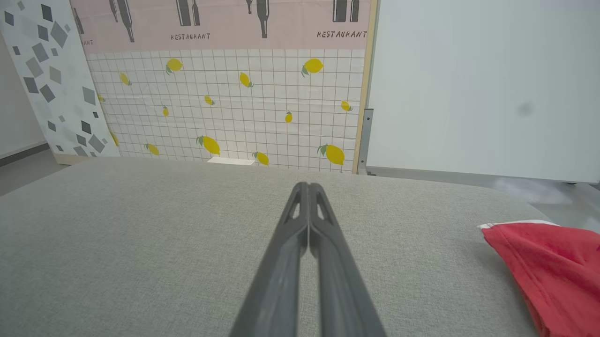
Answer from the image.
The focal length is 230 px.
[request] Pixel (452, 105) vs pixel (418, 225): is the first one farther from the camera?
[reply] yes
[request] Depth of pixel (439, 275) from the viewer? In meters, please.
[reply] 0.263
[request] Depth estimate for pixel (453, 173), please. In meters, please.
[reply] 1.068
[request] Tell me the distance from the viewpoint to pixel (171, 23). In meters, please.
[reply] 0.892
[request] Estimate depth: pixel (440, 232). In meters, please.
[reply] 0.328
